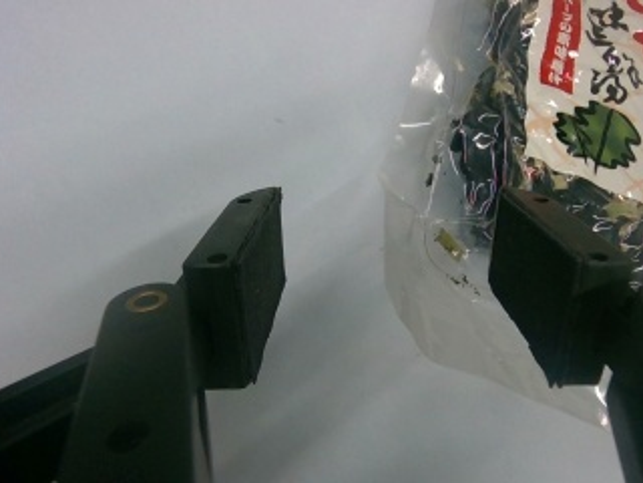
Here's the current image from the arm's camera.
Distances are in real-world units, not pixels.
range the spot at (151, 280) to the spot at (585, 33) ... 17.9cm
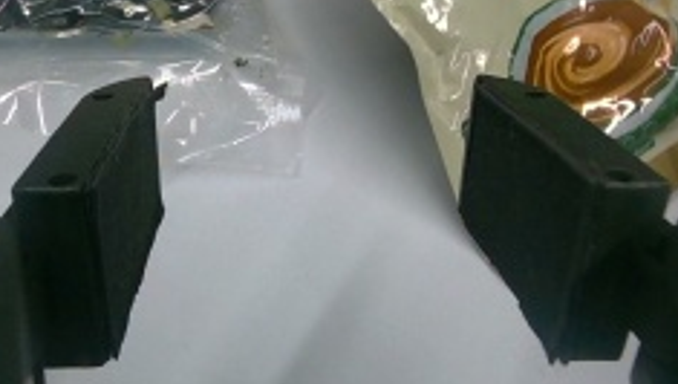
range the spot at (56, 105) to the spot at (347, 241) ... 8.9cm
